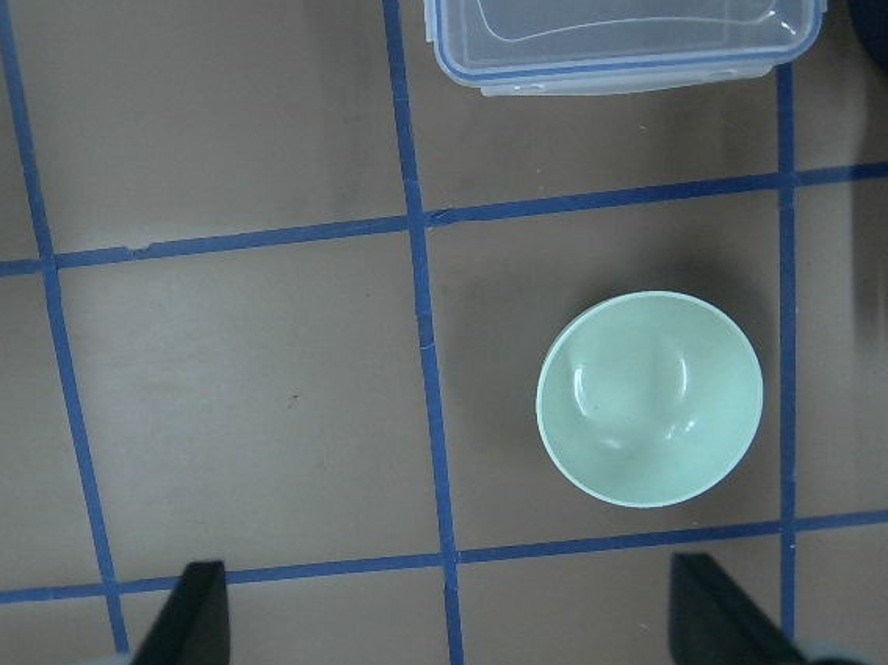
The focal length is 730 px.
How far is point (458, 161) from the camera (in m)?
0.46
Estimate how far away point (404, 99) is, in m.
0.46
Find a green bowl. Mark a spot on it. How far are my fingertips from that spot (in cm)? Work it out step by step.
Where the fingertips would meet: pixel (443, 573), depth ≈ 16.0 cm
Green bowl: pixel (649, 390), depth ≈ 48.2 cm
Forward = object depth - fingertip depth = 48.2 - 16.0 = 32.2 cm
Right of the fingertips ≈ 15.9 cm
Down from the fingertips ≈ -0.5 cm
Straight-line distance = √(forward² + right² + down²) = √(32.2² + 15.9² + (-0.5)²) = 35.9 cm
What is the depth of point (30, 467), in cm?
50.8
